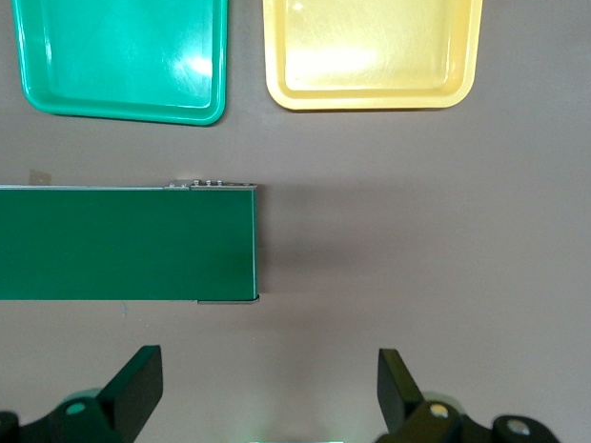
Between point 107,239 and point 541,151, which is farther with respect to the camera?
point 541,151

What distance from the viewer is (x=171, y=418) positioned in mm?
629

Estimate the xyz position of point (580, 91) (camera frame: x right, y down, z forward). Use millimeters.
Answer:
(389, -177, 496)

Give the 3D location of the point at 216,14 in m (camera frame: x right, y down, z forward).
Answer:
(-0.097, -0.257, 0.456)

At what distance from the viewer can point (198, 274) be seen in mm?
485

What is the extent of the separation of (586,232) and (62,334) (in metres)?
0.829

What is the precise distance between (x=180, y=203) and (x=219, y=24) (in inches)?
8.95

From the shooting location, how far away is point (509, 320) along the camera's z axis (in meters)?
0.588

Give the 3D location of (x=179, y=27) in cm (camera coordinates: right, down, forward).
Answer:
(-14.7, -24.7, 46.8)

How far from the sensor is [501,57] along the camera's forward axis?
483 millimetres

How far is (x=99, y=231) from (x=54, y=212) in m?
0.058

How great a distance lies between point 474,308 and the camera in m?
0.581

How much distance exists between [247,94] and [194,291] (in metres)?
0.272

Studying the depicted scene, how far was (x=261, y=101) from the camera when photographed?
1.619 feet

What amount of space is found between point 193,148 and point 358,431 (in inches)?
21.67

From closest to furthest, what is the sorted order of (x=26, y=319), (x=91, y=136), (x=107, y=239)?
(x=107, y=239) < (x=91, y=136) < (x=26, y=319)

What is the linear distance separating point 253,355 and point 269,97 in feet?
1.309

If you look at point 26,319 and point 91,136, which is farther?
point 26,319

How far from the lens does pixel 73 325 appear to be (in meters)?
0.578

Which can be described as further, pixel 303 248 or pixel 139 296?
pixel 303 248

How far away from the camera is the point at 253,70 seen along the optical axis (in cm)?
48.3

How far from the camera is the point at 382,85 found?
1.608ft

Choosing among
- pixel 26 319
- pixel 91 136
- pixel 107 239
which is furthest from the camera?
pixel 26 319
